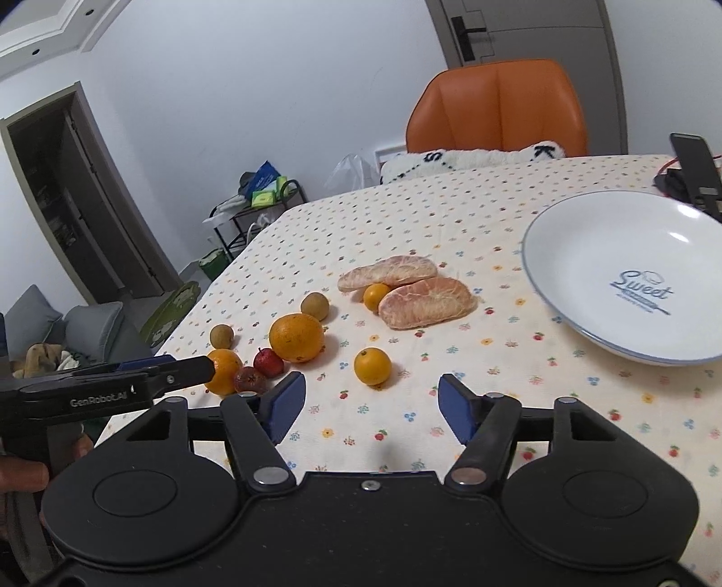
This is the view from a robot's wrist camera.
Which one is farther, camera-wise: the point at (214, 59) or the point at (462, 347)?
The point at (214, 59).

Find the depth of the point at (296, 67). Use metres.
~1.5 metres.

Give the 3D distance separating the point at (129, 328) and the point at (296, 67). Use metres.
~1.6 metres.

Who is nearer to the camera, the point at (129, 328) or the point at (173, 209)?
The point at (129, 328).

